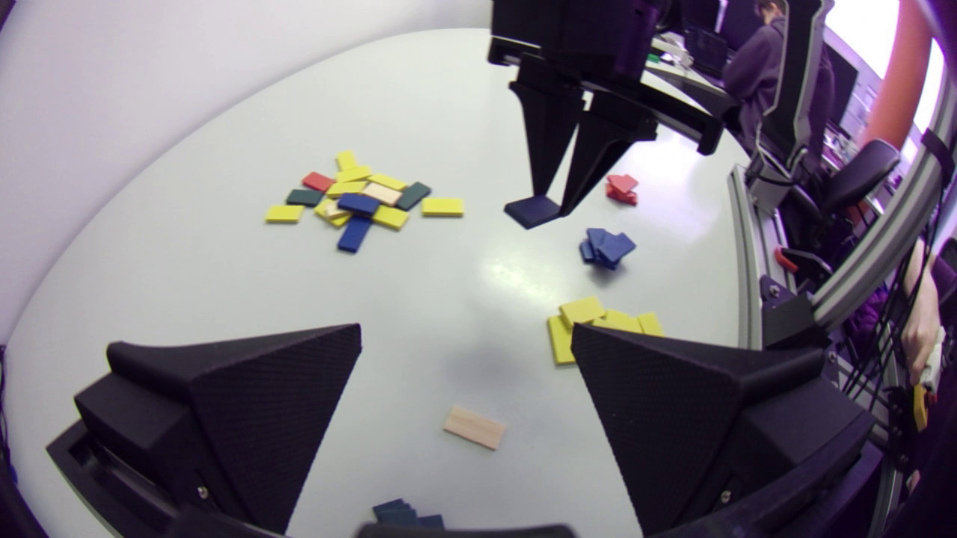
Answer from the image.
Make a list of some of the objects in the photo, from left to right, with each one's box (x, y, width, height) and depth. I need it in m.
yellow block: [265, 205, 39, 18], 0.328 m
red block: [302, 172, 34, 21], 0.366 m
yellow block: [326, 182, 40, 17], 0.352 m
yellow block: [336, 166, 36, 17], 0.377 m
yellow block: [336, 151, 21, 20], 0.395 m
yellow block: [372, 205, 37, 25], 0.333 m
yellow block: [422, 198, 42, 19], 0.346 m
beige wooden block: [443, 406, 62, 44], 0.210 m
yellow block: [547, 315, 28, 50], 0.259 m
yellow block: [559, 296, 47, 34], 0.272 m
yellow block: [637, 312, 28, 25], 0.266 m

